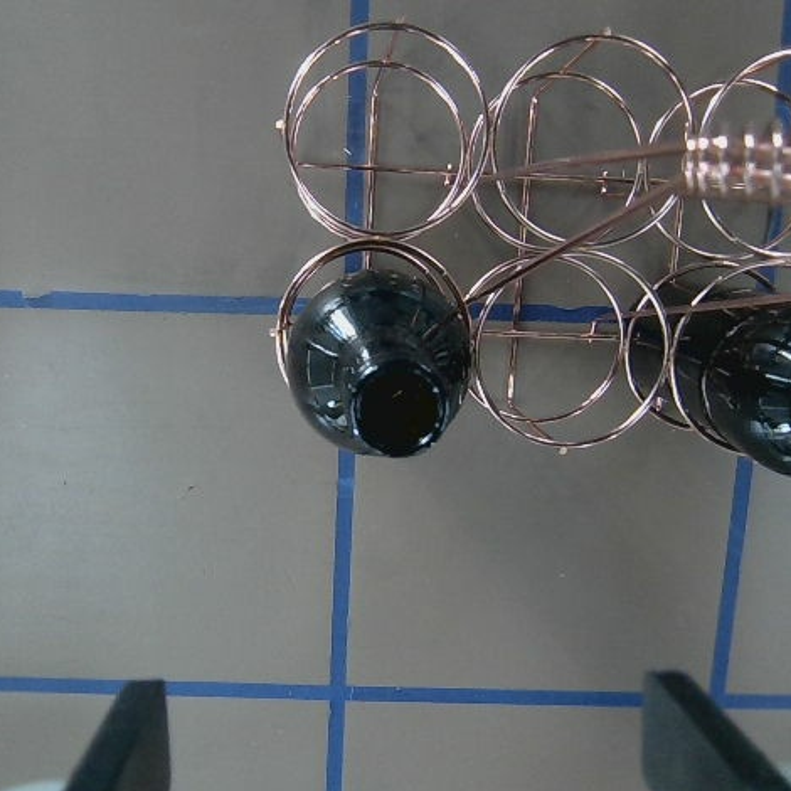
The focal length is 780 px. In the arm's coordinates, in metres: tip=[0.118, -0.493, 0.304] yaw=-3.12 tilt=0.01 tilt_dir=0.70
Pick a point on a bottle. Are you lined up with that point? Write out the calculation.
Bottle: pixel (355, 387)
Where the gripper would land: (367, 452)
Error right in the picture ≈ -0.008 m
Error up in the picture ≈ 0.058 m
Picture right, in the arm's axes = (cos(yaw), sin(yaw)) = (cos(-3.12), sin(-3.12)) = (-1.000, -0.022)
Picture up, in the arm's axes = (-sin(yaw), cos(yaw)) = (0.022, -1.000)
Move = error right × picture right + error up × picture up = -0.008 × (-1.000, -0.022) + 0.058 × (0.022, -1.000) = (0.009, -0.058) m
Target = tip + move = (0.118, -0.493) + (0.009, -0.058) = (0.127, -0.551) m
Length of the move = √(0.009² + (-0.058)²) = 0.059 m
Lined up (within 0.02 m)? 0.059 ≥ 0.02, so no
